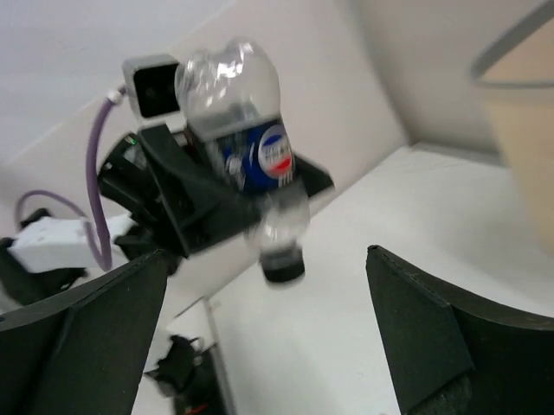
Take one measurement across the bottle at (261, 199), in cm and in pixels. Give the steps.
Physical span ≈ 15.2 cm
Opposite edges: (217, 53), (286, 281)
Apparent span = √((286 − 217)² + (281 − 53)²) = 238 px
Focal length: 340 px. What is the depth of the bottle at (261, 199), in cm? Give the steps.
Distance = focal length × physical span ÷ apparent span = 340 × 15.2 ÷ 238 = 21.7 cm
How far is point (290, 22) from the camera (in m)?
0.814
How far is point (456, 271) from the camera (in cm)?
56.4
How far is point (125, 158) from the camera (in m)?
0.320
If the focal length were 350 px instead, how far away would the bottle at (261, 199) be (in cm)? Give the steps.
Distance = focal length × physical span ÷ apparent span = 350 × 15.2 ÷ 238 = 22.4 cm
